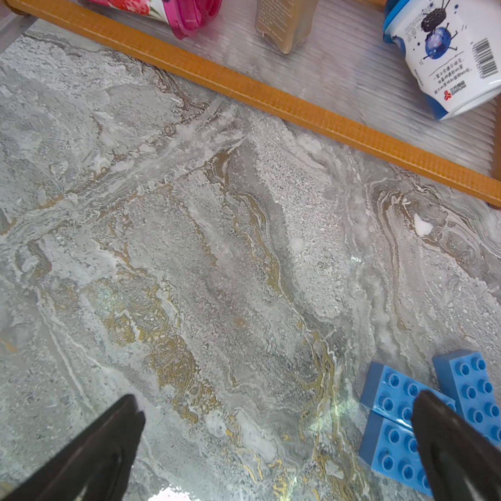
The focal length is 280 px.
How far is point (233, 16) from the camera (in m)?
0.28
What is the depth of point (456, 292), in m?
0.26
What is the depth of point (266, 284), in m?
0.22
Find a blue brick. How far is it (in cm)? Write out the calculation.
Position in the image: (390, 392)
Endpoints: (395, 421), (415, 381)
Apparent span = √((415 - 395)² + (421 - 381)²) = 45 px
Real span ≈ 3.0 cm
Distance = focal length × real span / apparent span = 280 × 3.0 / 45 = 18.7 cm
